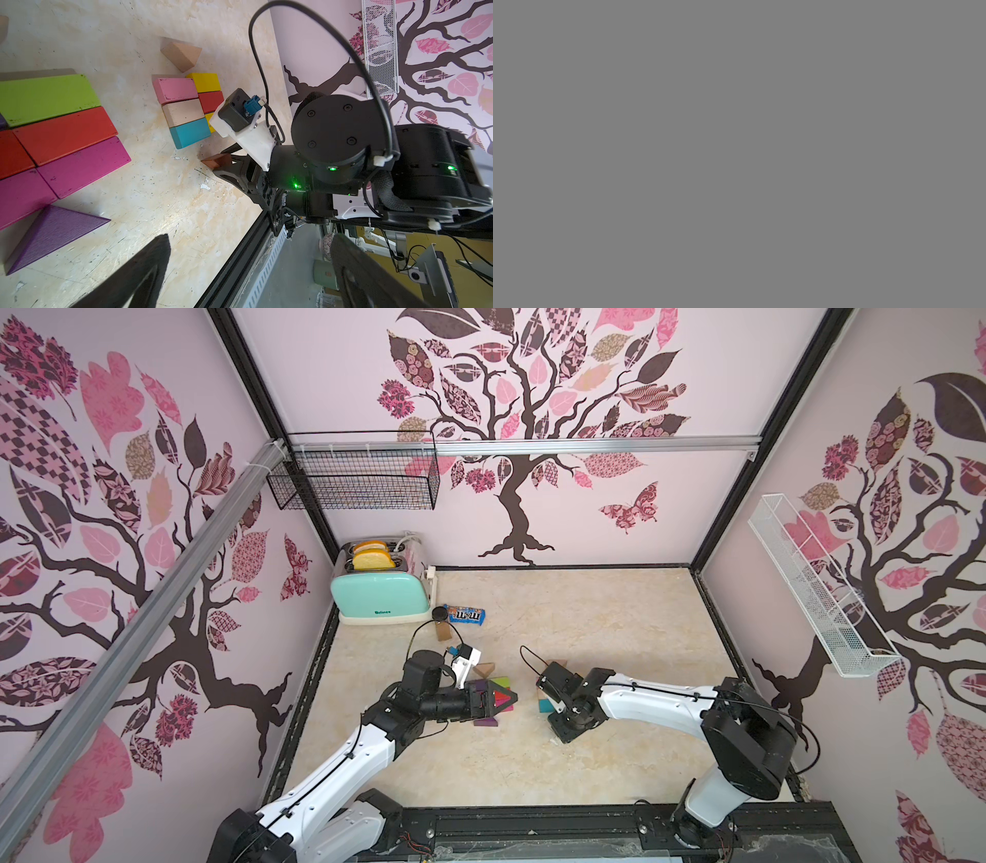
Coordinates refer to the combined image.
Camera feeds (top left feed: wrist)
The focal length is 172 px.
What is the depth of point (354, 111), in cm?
13.7
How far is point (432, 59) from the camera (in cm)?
50.7
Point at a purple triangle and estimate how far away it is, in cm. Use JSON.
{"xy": [53, 234], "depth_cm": 12.6}
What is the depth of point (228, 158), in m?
0.290
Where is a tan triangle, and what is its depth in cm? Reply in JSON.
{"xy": [182, 54], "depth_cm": 24.4}
